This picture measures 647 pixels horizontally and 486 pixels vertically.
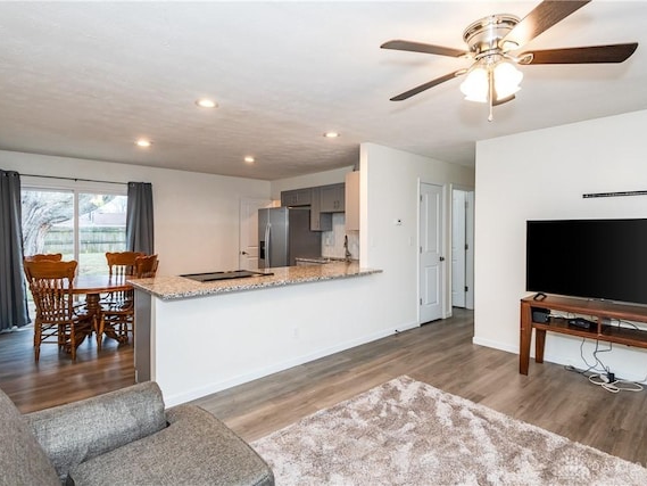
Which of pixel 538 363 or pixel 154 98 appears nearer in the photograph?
pixel 154 98

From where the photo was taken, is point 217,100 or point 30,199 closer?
point 217,100

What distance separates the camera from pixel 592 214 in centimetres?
345

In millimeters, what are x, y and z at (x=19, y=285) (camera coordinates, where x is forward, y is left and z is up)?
(4607, 4035, -558)

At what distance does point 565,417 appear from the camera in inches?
104

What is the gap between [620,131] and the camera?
3.29m

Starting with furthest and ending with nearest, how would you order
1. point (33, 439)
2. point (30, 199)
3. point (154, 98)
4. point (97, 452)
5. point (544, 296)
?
point (30, 199)
point (544, 296)
point (154, 98)
point (97, 452)
point (33, 439)

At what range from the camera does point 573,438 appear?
7.78ft

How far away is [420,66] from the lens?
7.43 feet

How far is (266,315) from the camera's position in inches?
133

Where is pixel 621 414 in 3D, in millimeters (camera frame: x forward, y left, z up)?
(2695, -2214, -1278)

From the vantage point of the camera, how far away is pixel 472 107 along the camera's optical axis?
3050mm

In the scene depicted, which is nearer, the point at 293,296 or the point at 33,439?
the point at 33,439

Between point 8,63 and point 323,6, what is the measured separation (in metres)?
2.03

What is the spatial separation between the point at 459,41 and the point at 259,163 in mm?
3880

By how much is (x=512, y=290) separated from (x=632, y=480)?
2221mm

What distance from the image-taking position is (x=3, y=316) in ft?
14.8

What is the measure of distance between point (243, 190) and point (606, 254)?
5636 mm

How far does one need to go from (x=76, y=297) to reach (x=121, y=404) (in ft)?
14.1

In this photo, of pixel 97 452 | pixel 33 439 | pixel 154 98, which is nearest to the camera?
pixel 33 439

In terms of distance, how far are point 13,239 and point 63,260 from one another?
643 millimetres

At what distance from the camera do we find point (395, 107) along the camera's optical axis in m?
3.02

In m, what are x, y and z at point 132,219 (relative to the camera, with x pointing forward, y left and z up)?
(5.47, 2.99, 0.37)
